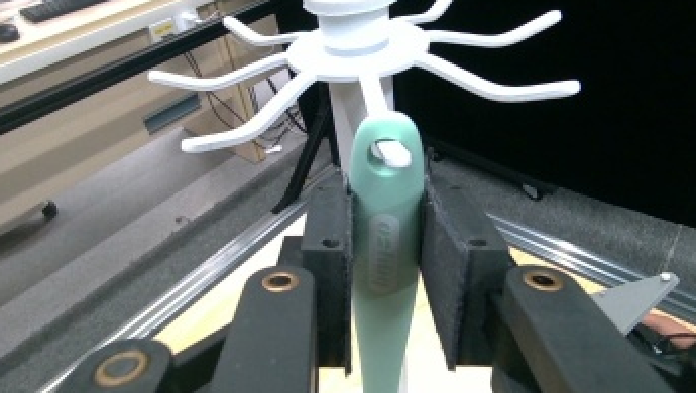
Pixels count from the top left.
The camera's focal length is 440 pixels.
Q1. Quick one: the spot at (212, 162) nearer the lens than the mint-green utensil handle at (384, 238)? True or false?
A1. False

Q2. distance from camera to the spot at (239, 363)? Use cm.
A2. 5.6 cm

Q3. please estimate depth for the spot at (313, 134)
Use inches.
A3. 60.5 in

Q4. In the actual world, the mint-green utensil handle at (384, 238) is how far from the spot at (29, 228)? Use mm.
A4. 1997 mm

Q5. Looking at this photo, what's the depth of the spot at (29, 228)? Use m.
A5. 1.669 m

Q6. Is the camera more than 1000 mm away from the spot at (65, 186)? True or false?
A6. True

